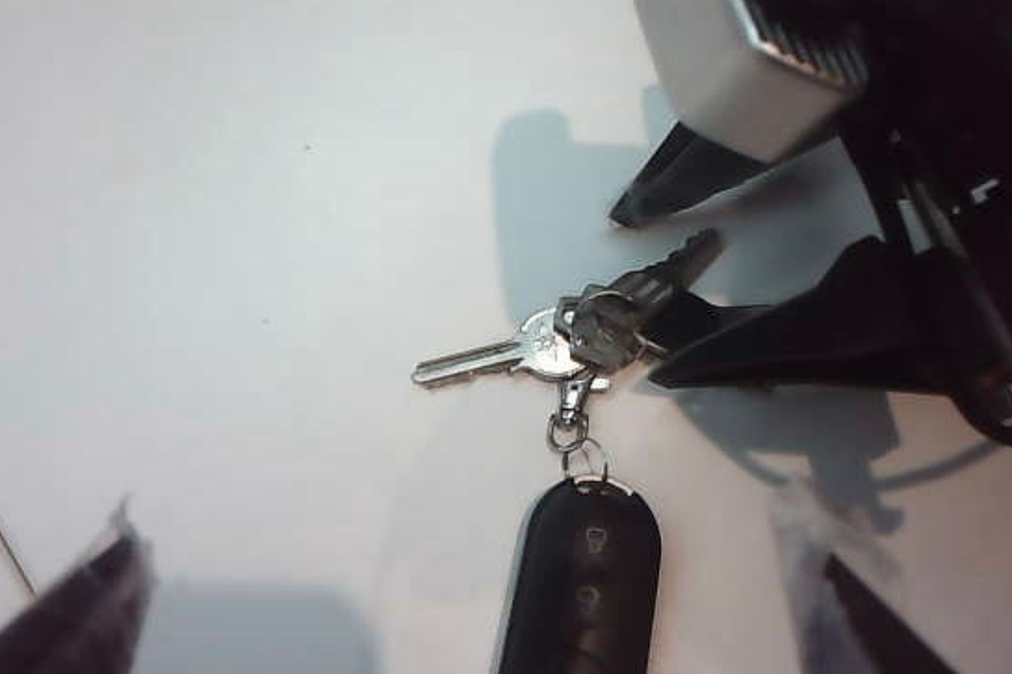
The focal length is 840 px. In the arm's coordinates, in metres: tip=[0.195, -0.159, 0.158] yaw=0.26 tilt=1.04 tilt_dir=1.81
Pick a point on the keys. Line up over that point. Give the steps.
Keys: pixel (576, 329)
Going straight down, the gripper lands at: (479, 655)
Offset right in the image: about 0.023 m
Offset up in the image: about 0.084 m
Image right, in the arm's axes = (cos(yaw), sin(yaw)) = (cos(0.26), sin(0.26)) = (0.966, 0.257)
Image up, in the arm's axes = (-sin(yaw), cos(yaw)) = (-0.257, 0.966)
Move = offset right * image right + offset up * image up = 0.023 * (0.966, 0.257) + 0.084 * (-0.257, 0.966) = (0.001, 0.087) m
Target = tip + move = (0.195, -0.159) + (0.001, 0.087) = (0.196, -0.072) m
Distance to move = sqrt(0.001^2 + 0.087^2) = 0.087 m
Lined up already (within 0.02 m)? 0.087 >= 0.02, so no
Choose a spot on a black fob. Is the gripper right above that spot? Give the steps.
Black fob: pixel (576, 591)
Going straight down, the gripper lands at: (479, 655)
Offset right in the image: about 0.022 m
Offset up in the image: about 0.013 m
Image right, in the arm's axes = (cos(yaw), sin(yaw)) = (cos(0.26), sin(0.26)) = (0.966, 0.257)
Image up, in the arm's axes = (-sin(yaw), cos(yaw)) = (-0.257, 0.966)
Move = offset right * image right + offset up * image up = 0.022 * (0.966, 0.257) + 0.013 * (-0.257, 0.966) = (0.018, 0.018) m
Target = tip + move = (0.195, -0.159) + (0.018, 0.018) = (0.213, -0.141) m
Distance to move = sqrt(0.018^2 + 0.018^2) = 0.025 m
Lined up (within 0.02 m)? 0.025 >= 0.02, so no
